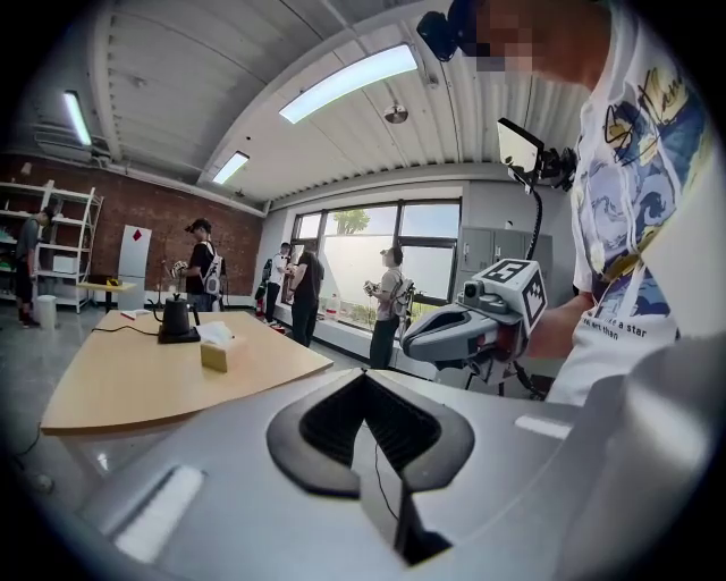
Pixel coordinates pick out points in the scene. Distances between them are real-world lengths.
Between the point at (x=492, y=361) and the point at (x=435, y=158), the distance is two hundred sixty centimetres.
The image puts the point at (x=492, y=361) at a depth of eighteen centimetres.
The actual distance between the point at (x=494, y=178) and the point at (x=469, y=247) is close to one hundred twenty-two centimetres.
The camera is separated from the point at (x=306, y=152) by two hundred four centimetres.
